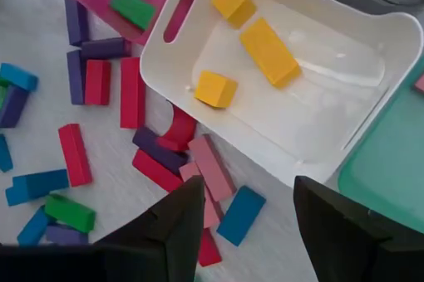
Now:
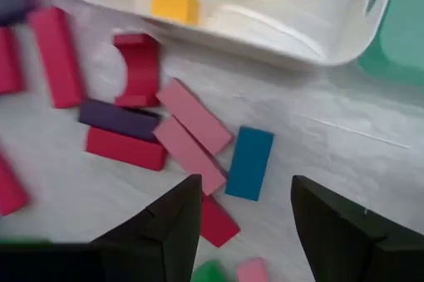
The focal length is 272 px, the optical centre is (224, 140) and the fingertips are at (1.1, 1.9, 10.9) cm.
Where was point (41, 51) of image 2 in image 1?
[122, 87]
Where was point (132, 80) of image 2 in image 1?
[174, 125]
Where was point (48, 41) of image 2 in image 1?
[128, 80]
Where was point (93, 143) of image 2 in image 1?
[138, 161]
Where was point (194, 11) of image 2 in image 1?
[230, 95]
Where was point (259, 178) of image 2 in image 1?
[243, 230]
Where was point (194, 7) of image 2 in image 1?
[229, 93]
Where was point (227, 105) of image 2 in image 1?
[238, 166]
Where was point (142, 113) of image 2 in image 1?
[175, 152]
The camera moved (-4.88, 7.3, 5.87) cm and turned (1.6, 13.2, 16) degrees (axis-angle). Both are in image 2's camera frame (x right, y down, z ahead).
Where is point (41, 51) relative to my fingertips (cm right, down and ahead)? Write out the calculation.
In image 1: (122, 87)
Lens distortion: small
Corrected for the turn = (122, 87) rotated by (-1.6, -13.2, -16) degrees = (32, 132)
Disparity in y = 132 − 51 = 81 px
Pixels from centre = 132 − 140 = -8 px
Depth = (focal length × move down − pixels from centre × move ahead) / disparity = (272 × 7.3 − (-8) × 5.87) / 81 = (1985.6 − (-46.96)) / 81 = 2032.56 / 81 = 25.1 cm
Right of the camera ≈ -17.2 cm
Down from the camera ≈ -8.3 cm
From the fingertips = (right, down, depth) − fingertips = (-17.2, -8.3, 25.1) − (1.1, 1.9, 10.9) = (-18.3, -10.2, 14.2) cm
Would the fingertips close on that exact spot? no
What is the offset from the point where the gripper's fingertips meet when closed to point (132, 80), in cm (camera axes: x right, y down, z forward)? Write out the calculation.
In image 1: (174, 125)
Lens distortion: small
Corrected for the turn = (174, 125) rotated by (-1.6, -13.2, -16) degrees = (105, 156)
Disparity in y = 156 − 80 = 76 px
Pixels from centre = 156 − 140 = 16 px
Depth = (focal length × move down − pixels from centre × move ahead) / disparity = (272 × 7.3 − 16 × 5.87) / 76 = (1985.6 − 93.92) / 76 = 1891.68 / 76 = 24.9 cm
Right of the camera = (x − centre x) × depth / focal length = (132 − 224) × 24.9 / 272 = -8.4 cm
Down from the camera = (y − centre y) × depth / focal length = (80 − 140) × 24.9 / 272 = -5.5 cm
From the fingertips = (right, down, depth) − fingertips = (-8.4, -5.5, 24.9) − (1.1, 1.9, 10.9) = (-9.5, -7.4, 14.0) cm
Would the fingertips close on that exact spot? no
